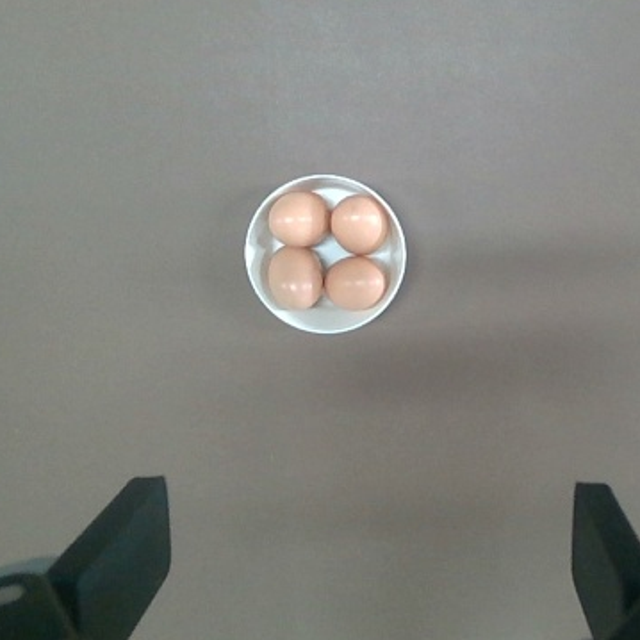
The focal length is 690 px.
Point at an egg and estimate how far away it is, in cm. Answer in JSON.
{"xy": [298, 216], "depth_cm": 50.3}
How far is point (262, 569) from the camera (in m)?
0.598
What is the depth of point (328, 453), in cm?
58.3
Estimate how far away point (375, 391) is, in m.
0.575
